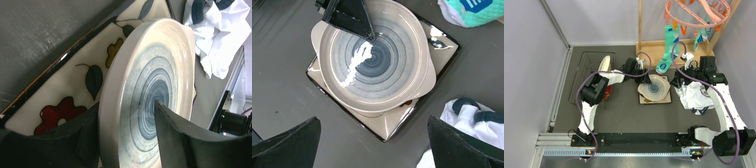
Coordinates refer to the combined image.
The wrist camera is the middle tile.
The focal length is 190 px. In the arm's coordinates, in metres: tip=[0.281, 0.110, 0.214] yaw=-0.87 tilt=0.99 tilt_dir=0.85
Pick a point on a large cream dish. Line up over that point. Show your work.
Large cream dish: at (430, 77)
Where the gripper would land: (398, 117)
Offset right in the image ≈ 0.054 m
Offset up in the image ≈ 0.064 m
Image right, in the arm's axes = (cos(yaw), sin(yaw)) = (cos(-0.87), sin(-0.87)) = (0.645, -0.764)
Image up, in the arm's axes = (-sin(yaw), cos(yaw)) = (0.764, 0.645)
Move = offset right × image right + offset up × image up = 0.054 × (0.645, -0.764) + 0.064 × (0.764, 0.645) = (0.084, 0.000) m
New position = tip + move = (0.281, 0.110) + (0.084, 0.000) = (0.365, 0.110) m
Length of the move = √(0.084² + 0.000²) = 0.084 m
Lined up already (within 0.02 m)? 0.084 ≥ 0.02, so no
